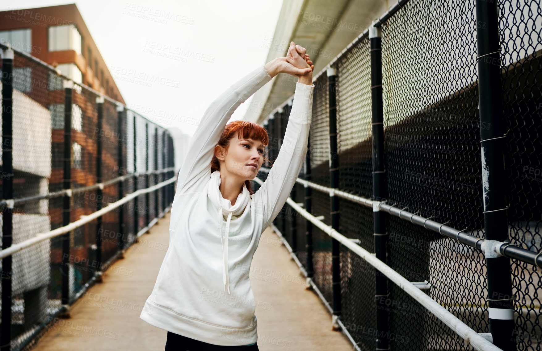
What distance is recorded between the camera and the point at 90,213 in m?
5.55

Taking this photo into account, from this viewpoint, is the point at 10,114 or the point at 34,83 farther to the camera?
the point at 34,83

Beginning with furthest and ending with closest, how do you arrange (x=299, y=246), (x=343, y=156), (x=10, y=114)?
(x=299, y=246) > (x=343, y=156) > (x=10, y=114)

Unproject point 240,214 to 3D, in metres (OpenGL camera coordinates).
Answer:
(-0.13, -0.16, -1.80)

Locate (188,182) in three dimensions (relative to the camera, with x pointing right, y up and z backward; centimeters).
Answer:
(-36, -3, -186)

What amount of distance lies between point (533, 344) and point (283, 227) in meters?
4.55

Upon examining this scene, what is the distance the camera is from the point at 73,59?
79.7ft

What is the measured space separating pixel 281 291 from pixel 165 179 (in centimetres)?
920

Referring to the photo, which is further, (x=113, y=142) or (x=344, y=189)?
(x=113, y=142)

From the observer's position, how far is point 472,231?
202 cm

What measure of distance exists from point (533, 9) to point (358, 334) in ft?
8.50

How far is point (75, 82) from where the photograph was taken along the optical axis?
15.7 feet

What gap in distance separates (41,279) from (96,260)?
67.6 inches

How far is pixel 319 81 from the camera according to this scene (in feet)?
16.0

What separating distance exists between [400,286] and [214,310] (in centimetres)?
112

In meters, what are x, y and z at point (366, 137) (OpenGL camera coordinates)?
(0.82, 0.33, -3.66)

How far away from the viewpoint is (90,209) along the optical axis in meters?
5.58

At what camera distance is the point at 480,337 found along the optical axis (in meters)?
1.45

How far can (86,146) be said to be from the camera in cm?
569

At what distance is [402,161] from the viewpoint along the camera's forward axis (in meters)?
2.51

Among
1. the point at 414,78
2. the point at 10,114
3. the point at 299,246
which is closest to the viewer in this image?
the point at 414,78

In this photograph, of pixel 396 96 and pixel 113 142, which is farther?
pixel 113 142

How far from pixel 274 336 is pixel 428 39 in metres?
2.88
